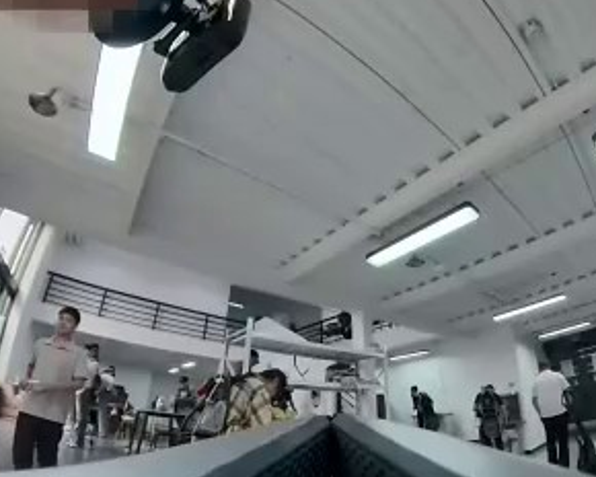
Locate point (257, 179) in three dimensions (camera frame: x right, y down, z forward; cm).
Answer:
(-35.8, -52.1, 275.3)

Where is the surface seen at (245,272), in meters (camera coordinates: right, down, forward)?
(-0.719, 0.458, 4.212)

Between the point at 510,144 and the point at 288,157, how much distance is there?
1703 mm

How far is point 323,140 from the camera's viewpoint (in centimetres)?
233.2

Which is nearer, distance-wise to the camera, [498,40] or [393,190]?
[498,40]

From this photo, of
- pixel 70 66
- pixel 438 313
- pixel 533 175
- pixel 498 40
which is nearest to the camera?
pixel 498 40

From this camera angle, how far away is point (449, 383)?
14.663ft

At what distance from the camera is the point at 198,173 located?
8.948 feet

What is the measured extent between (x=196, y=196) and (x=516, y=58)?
2.844 meters

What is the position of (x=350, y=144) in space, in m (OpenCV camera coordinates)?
(0.396, -0.728, 2.338)

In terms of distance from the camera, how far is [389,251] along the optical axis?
2.912m

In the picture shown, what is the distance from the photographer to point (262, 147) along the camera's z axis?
2.429 meters

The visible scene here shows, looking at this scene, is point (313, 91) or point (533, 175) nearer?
point (313, 91)

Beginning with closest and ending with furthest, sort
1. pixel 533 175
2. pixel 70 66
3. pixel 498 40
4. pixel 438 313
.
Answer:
pixel 498 40 < pixel 70 66 < pixel 533 175 < pixel 438 313

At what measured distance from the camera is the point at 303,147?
240.2cm

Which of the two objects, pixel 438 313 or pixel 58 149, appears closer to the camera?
pixel 58 149

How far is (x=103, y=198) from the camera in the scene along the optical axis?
10.017 feet

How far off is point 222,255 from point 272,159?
189.8cm

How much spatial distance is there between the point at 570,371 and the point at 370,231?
191.18 inches

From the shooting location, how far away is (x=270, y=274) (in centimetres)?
426.7

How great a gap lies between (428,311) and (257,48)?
4549mm

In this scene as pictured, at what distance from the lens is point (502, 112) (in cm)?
188.1

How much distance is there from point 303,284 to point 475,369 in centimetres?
315.6
